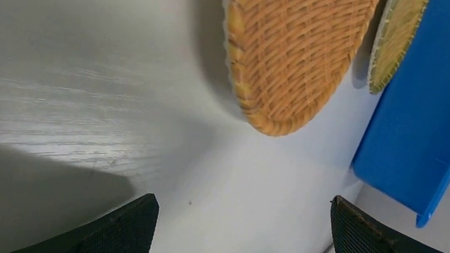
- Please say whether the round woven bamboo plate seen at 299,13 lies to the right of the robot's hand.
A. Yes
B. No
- A. Yes
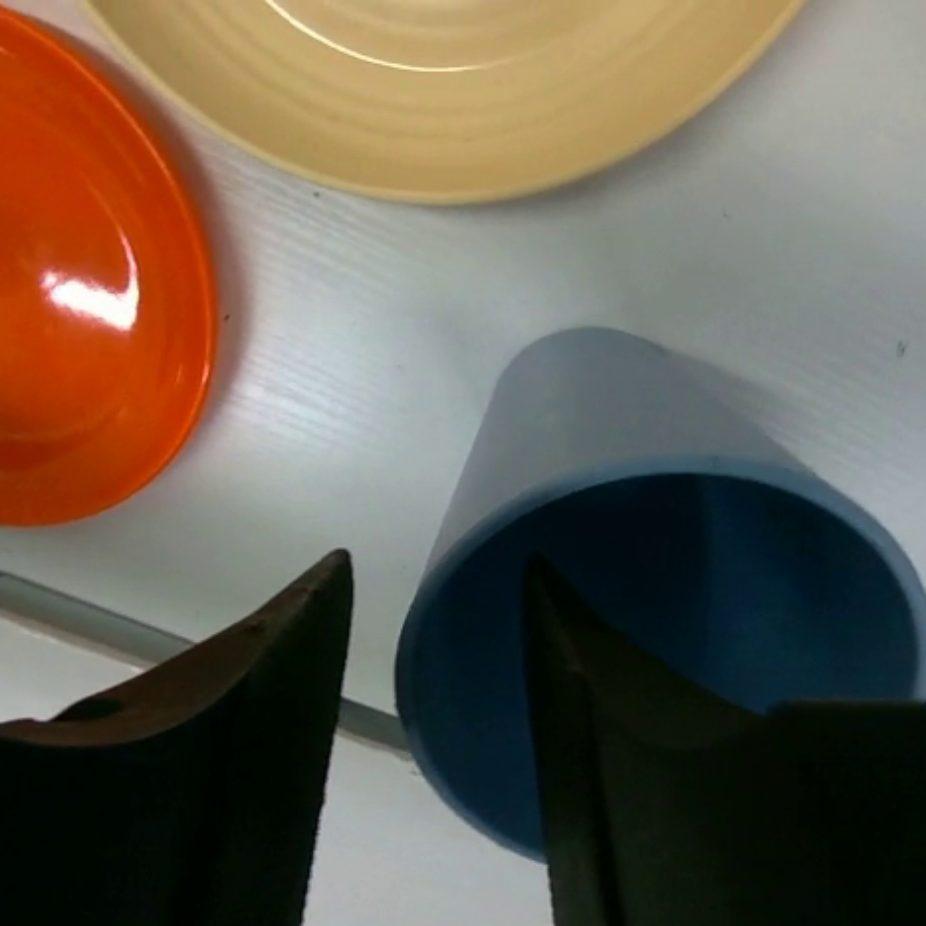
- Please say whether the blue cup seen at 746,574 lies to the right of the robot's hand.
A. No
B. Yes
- B. Yes
